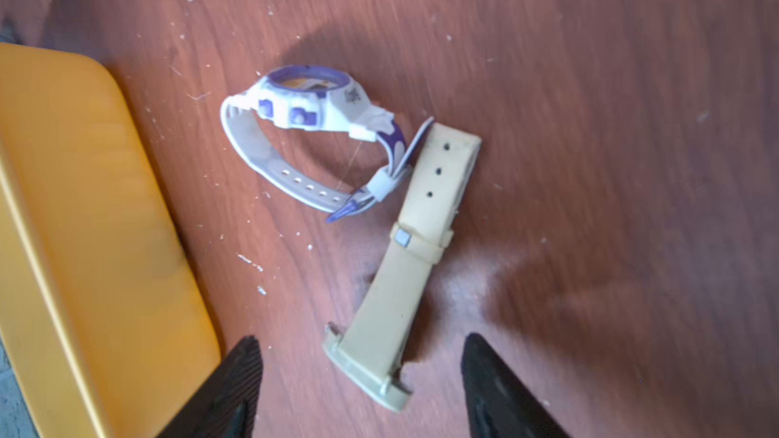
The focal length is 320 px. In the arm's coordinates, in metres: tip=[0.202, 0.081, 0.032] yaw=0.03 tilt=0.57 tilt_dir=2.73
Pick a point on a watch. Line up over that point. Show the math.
Watch: pixel (308, 98)
Spot straight below the gripper: (367, 356)
Offset right in the image ≈ -0.016 m
Offset up in the image ≈ 0.071 m
Image right, in the arm's axes = (cos(yaw), sin(yaw)) = (cos(0.03), sin(0.03)) = (1.000, 0.030)
Image up, in the arm's axes = (-sin(yaw), cos(yaw)) = (-0.030, 1.000)
Move = offset right × image right + offset up × image up = -0.016 × (1.000, 0.030) + 0.071 × (-0.030, 1.000) = (-0.018, 0.071) m
Target = tip + move = (0.202, 0.081) + (-0.018, 0.071) = (0.184, 0.152) m
Length of the move = √((-0.018)² + 0.071²) = 0.073 m
Lined up already (within 0.02 m)? 0.073 ≥ 0.02, so no
